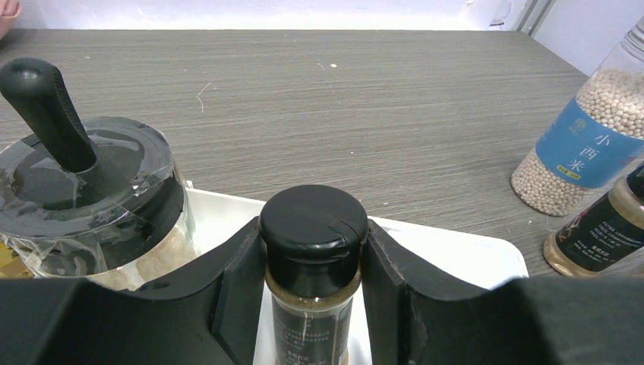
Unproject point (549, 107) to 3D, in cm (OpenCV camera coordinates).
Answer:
(29.6, -10.1, 41.5)

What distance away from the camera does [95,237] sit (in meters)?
0.11

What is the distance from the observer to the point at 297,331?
13.0cm

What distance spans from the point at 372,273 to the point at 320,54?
0.39 m

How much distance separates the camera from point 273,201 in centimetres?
13.2

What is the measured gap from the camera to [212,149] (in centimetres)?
29.4

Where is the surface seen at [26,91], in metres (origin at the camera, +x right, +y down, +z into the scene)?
(-0.081, -0.026, 0.090)

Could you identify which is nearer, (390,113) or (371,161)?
(371,161)

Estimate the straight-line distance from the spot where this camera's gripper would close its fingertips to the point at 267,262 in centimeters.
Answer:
2.9

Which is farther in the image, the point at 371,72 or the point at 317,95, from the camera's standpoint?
the point at 371,72

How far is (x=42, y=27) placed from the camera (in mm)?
415

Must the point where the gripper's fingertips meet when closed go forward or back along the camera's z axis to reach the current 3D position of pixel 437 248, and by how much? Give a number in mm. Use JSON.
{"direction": "forward", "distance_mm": 68}

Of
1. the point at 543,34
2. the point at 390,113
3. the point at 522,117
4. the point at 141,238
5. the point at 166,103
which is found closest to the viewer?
the point at 141,238

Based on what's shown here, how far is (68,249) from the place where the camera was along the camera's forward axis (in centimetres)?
10.5

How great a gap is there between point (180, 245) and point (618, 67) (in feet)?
0.95

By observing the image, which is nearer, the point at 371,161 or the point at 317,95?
the point at 371,161

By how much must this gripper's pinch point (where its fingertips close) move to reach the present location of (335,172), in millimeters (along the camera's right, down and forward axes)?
(18, -31, 144)

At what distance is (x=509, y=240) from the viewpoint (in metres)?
0.27

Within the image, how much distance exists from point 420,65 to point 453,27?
190 mm

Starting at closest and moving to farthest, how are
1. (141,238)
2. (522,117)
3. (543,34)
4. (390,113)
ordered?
1. (141,238)
2. (390,113)
3. (522,117)
4. (543,34)

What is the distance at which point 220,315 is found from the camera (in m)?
0.08

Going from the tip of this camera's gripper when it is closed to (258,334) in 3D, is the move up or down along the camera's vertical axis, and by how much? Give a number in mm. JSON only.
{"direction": "down", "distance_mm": 69}

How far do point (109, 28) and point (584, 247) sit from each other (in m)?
0.57

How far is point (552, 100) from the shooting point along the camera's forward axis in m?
0.43

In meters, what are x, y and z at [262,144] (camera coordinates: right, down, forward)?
(-0.052, -0.039, 0.305)

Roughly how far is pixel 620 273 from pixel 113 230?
328mm

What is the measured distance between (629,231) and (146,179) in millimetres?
272
